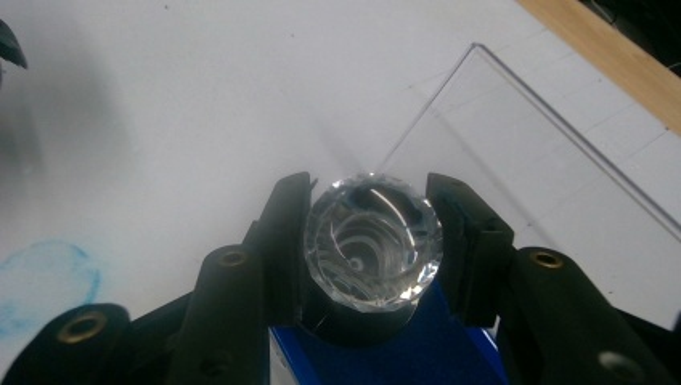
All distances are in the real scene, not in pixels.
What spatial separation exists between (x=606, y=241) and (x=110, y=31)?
34.9 centimetres

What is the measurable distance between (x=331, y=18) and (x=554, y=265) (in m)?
0.26

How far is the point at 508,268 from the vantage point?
75 millimetres

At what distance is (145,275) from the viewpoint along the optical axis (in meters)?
0.17

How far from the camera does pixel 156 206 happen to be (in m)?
0.19

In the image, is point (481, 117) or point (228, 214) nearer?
point (228, 214)

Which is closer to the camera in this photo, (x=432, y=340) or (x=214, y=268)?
(x=214, y=268)

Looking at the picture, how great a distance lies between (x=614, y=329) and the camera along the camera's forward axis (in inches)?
2.08

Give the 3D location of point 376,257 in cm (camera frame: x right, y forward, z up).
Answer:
(0.9, 8.8, -1.6)

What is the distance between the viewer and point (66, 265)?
16.8 centimetres

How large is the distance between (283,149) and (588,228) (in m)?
0.19

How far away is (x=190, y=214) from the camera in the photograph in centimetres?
18.6

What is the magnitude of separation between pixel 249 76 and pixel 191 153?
0.07 metres

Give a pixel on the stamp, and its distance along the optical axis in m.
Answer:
(373,244), 0.089 m

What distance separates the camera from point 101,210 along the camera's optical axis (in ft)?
0.60

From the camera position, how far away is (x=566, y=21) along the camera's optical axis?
32.9cm

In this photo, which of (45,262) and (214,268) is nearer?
(214,268)

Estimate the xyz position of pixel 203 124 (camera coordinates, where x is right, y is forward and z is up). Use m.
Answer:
(-0.084, 0.213, 0.042)
